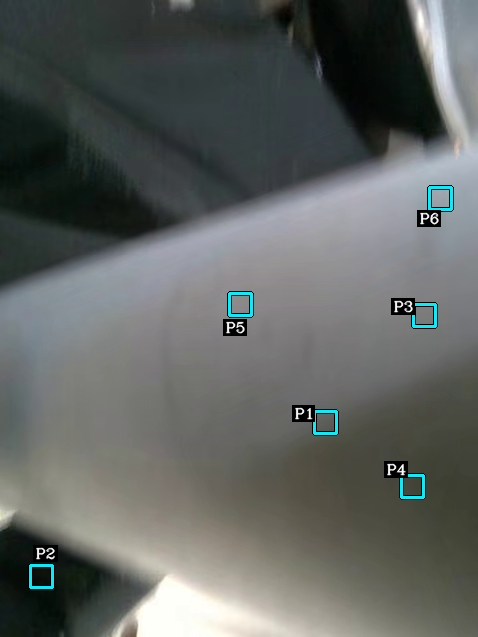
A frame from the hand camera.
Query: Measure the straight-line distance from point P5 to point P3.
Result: ~2.3cm.
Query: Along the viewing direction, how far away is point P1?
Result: ~5.0cm.
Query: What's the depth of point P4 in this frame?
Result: ~4.3cm.
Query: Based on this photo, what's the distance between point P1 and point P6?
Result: ~3.1cm.
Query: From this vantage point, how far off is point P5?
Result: ~5.4cm.
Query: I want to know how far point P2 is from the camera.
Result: ~6.1cm.
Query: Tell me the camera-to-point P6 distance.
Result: ~5.0cm.
